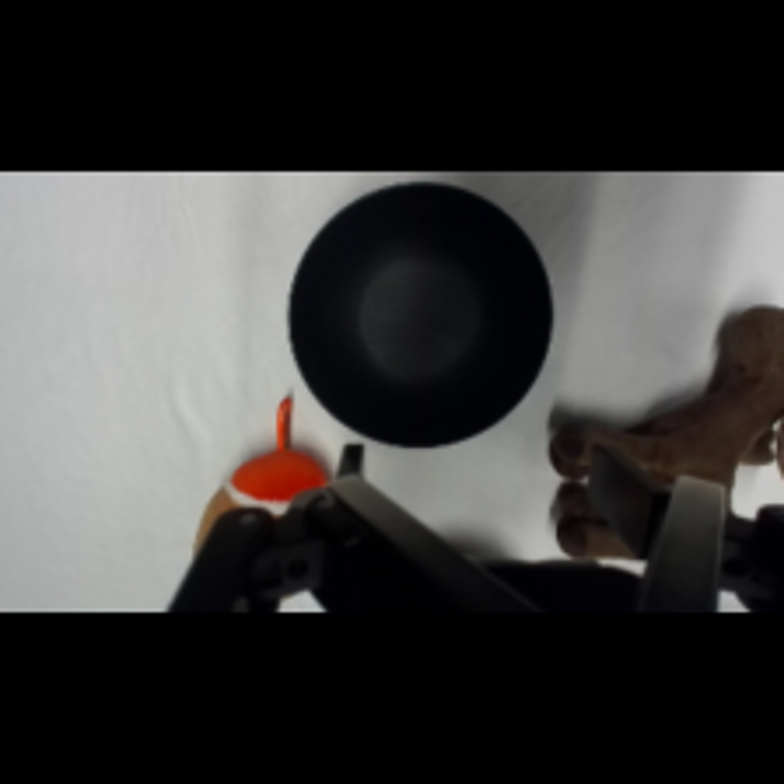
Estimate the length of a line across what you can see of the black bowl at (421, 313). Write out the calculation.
Actual size ≈ 17.5 cm
Edges: (292, 316), (551, 316)
Size in the image = 551 - 292 = 259 px
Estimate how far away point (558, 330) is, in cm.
33.8
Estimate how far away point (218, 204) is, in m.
0.33
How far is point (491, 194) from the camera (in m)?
0.32
